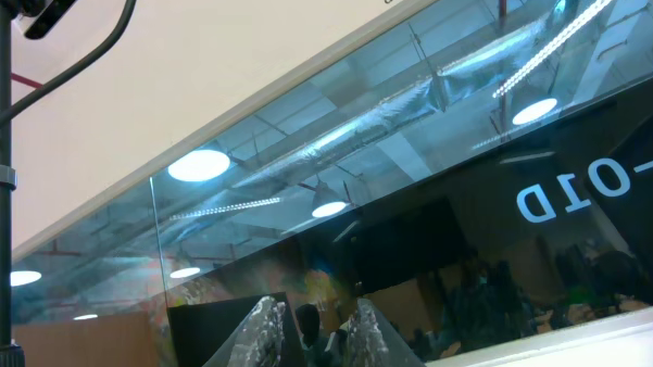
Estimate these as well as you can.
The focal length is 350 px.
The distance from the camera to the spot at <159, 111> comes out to 1.071 meters.
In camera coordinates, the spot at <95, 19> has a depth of 1.109 meters.
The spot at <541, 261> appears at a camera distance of 0.758 meters.
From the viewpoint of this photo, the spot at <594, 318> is 0.703 meters away.
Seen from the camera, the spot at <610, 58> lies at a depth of 0.760 meters.
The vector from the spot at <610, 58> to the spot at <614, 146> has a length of 0.193 meters.
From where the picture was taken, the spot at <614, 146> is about 0.732 meters away.
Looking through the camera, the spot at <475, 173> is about 0.854 meters away.
